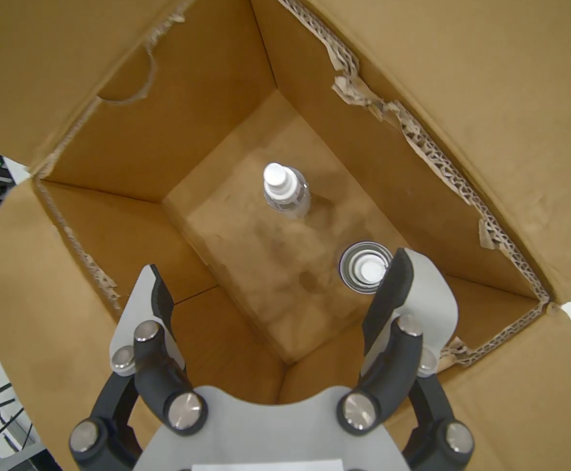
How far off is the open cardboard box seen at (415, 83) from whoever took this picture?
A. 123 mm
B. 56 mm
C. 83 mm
A.
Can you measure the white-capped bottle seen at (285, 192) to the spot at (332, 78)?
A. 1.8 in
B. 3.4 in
B.
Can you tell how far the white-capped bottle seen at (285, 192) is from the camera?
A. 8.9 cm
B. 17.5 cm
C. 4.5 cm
B.
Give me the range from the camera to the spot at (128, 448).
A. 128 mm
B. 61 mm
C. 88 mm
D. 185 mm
B.
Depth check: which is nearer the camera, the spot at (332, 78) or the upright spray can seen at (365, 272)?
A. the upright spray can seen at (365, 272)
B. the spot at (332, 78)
B.
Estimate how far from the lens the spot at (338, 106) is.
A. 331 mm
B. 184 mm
B.
